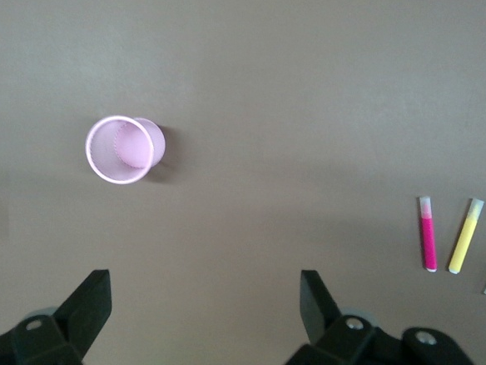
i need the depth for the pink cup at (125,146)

The pink cup at (125,146) sits about 20.3 inches away.

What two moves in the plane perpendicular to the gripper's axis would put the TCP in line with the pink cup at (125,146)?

To center the pink cup at (125,146) on the tool axis, the gripper moves 6.0 inches to the left and 2.6 inches up.

